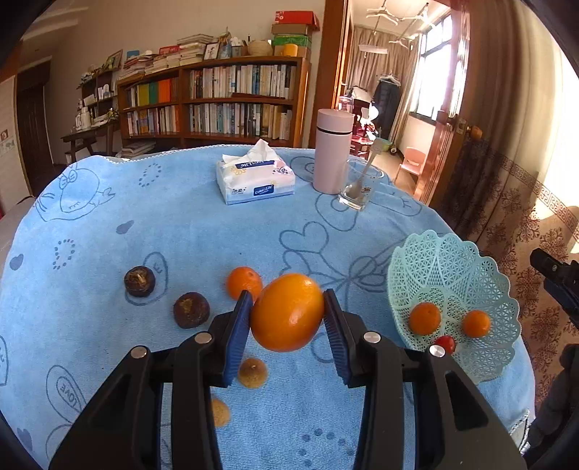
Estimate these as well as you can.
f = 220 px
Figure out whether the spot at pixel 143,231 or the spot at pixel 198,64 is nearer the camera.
spot at pixel 143,231
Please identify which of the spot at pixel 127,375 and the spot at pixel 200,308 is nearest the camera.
spot at pixel 127,375
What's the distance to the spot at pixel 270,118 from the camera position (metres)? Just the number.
1.189
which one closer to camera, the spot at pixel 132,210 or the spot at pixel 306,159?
spot at pixel 132,210
